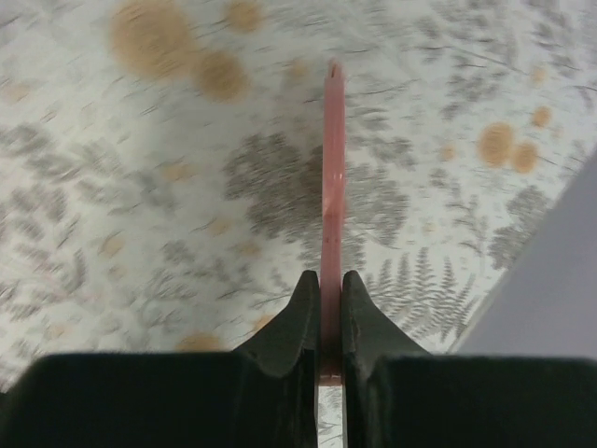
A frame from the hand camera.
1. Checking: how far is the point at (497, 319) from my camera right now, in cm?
45.6
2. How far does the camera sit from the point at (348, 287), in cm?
12.0
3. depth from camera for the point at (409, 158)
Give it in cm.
32.0
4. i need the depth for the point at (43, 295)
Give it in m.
0.267
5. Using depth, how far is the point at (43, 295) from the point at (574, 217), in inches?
20.1
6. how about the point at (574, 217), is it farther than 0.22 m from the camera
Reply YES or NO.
YES
